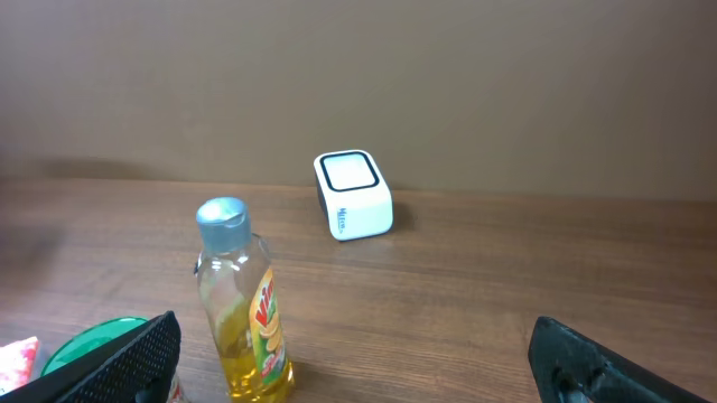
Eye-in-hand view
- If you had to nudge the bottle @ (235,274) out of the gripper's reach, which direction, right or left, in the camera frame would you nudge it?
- left
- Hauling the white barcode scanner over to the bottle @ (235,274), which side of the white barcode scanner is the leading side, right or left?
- left
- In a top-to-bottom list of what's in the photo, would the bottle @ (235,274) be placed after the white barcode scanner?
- yes
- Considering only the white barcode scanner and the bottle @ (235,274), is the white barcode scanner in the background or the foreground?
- the background
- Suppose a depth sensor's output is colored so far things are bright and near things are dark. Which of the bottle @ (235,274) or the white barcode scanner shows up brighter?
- the white barcode scanner
